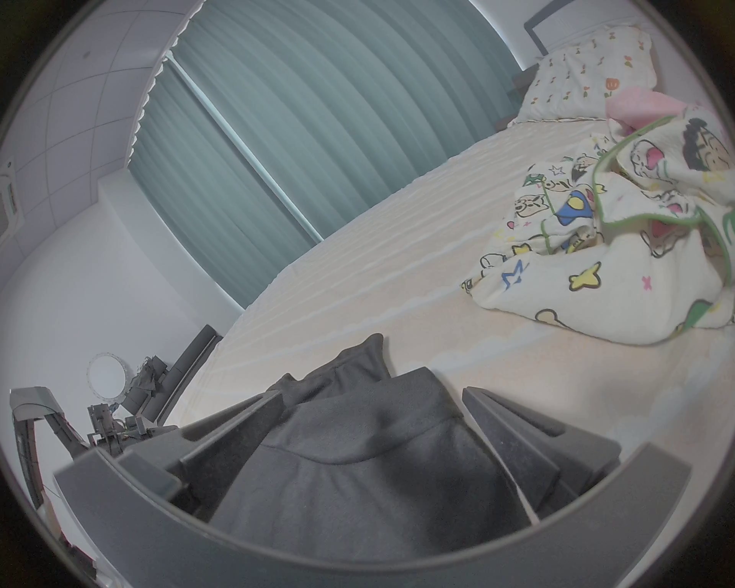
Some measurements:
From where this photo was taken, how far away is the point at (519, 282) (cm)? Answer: I'd estimate 10.8 cm.
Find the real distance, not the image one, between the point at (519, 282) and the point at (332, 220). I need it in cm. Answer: It comes to 143.6 cm.
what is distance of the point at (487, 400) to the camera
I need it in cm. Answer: Close to 7.3 cm.
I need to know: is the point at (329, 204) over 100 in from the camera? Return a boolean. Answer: False
